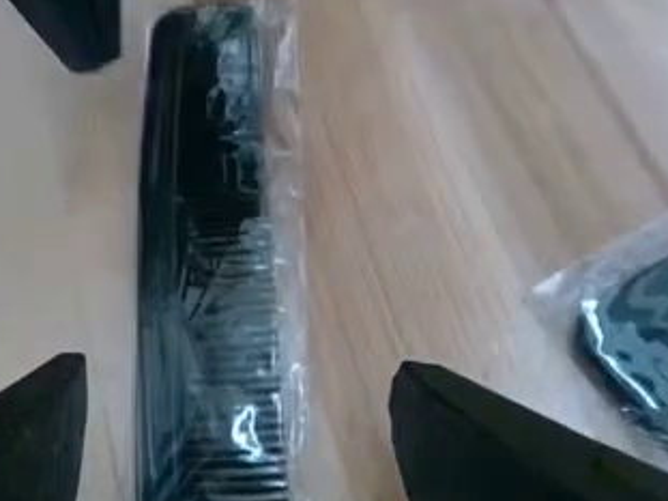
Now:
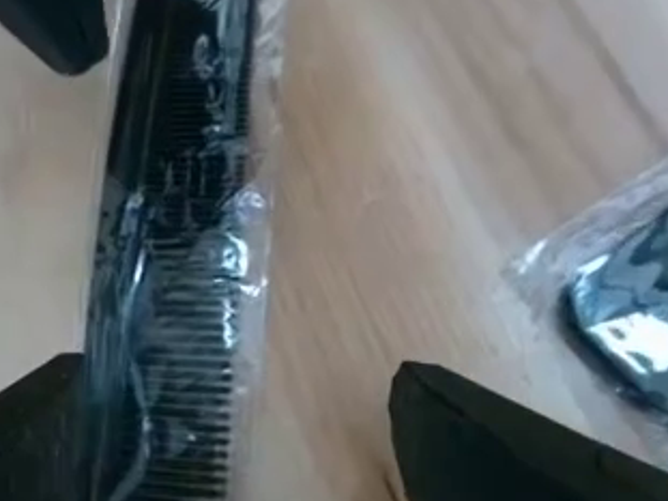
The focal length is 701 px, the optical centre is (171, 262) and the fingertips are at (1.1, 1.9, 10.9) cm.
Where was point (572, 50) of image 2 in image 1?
[594, 111]
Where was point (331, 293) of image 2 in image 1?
[364, 302]
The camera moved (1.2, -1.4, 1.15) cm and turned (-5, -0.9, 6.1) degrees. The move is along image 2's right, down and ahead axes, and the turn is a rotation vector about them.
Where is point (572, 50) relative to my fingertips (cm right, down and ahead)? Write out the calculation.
In image 1: (594, 111)
Lens distortion: small
Without the rotation = (594, 111) rotated by (5, 0.9, -6.1) degrees = (598, -3)
Parallax in y = -3 - 50 = -53 px
Pixels from centre = -3 - 262 = -265 px
Depth = (focal length · move down - pixels from centre · move ahead) / parallax = (701 · (-1.4) - (-265) · 1.15) / (-53) = (-981.4 - (-304.75)) / (-53) = -676.65 / (-53) = 12.8 cm
Right of the camera = (x - centre x) · depth / focal length = (572 - 171) · 12.8 / 701 = 7.3 cm
Down from the camera = (y - centre y) · depth / focal length = (50 - 262) · 12.8 / 701 = -3.9 cm
Offset = (right, down, depth) - fingertips = (7.3, -3.9, 12.8) - (1.1, 1.9, 10.9) = (6.2, -5.8, 1.9) cm
Is that point where the fingertips would close? no
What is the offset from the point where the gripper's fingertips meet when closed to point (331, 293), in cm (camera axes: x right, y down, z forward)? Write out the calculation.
In image 1: (364, 302)
Lens distortion: small
Without the rotation = (364, 302) rotated by (5, 0.9, -6.1) degrees = (376, 220)
Parallax in y = 220 - 293 = -73 px
Pixels from centre = 220 - 262 = -42 px
Depth = (focal length · move down - pixels from centre · move ahead) / parallax = (701 · (-1.4) - (-42) · 1.15) / (-73) = (-981.4 - (-48.3)) / (-73) = -933.1 / (-73) = 12.8 cm
Right of the camera = (x - centre x) · depth / focal length = (331 - 171) · 12.8 / 701 = 2.9 cm
Down from the camera = (y - centre y) · depth / focal length = (293 - 262) · 12.8 / 701 = 0.6 cm
Offset = (right, down, depth) - fingertips = (2.9, 0.6, 12.8) - (1.1, 1.9, 10.9) = (1.8, -1.3, 1.9) cm
Is that point where the fingertips would close? no
